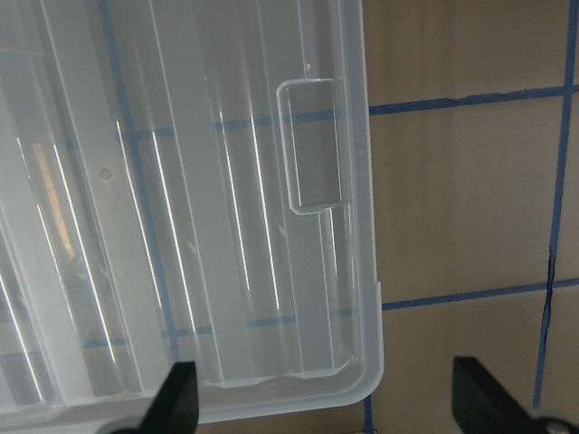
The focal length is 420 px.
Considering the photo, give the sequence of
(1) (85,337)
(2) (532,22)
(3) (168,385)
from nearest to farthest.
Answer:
(3) (168,385), (2) (532,22), (1) (85,337)

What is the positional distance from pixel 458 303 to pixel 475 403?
432 millimetres

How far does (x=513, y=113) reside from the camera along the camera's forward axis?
46.2 centimetres

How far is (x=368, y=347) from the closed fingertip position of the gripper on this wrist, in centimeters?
17.1

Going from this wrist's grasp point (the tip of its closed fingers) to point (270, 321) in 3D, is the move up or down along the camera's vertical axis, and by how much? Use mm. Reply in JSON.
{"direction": "down", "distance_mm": 72}

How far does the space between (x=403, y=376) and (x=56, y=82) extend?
0.54 m

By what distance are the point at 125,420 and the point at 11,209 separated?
0.835 feet

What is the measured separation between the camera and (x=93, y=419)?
0.36 meters

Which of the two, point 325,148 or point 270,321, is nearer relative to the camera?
point 325,148

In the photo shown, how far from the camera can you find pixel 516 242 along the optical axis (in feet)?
1.67

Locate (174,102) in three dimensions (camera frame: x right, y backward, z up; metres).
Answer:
(-0.124, -0.430, 0.115)

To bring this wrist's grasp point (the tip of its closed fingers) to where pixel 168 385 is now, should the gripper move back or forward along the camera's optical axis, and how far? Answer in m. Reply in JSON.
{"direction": "back", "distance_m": 0.033}

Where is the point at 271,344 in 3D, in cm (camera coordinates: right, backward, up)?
(-2.9, -52.5, -16.4)

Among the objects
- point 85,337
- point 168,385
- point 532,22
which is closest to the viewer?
point 168,385

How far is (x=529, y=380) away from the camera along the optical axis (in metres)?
0.57

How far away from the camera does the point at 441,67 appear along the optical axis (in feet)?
1.45

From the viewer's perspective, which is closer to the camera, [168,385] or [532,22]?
[168,385]

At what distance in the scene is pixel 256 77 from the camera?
43.0 cm

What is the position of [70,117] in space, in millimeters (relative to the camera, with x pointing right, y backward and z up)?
(-229, -426, 99)

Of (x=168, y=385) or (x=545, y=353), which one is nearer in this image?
(x=168, y=385)

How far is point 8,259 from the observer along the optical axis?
1.516 ft

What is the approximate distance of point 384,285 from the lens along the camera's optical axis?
0.51 metres

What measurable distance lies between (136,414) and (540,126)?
52.2 cm

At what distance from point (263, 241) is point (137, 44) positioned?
0.24m

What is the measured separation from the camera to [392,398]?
56.6 centimetres

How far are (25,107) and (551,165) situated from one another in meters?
0.57

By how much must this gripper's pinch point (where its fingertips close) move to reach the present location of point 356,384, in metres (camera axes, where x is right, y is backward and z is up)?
(0.038, -0.167, -0.073)
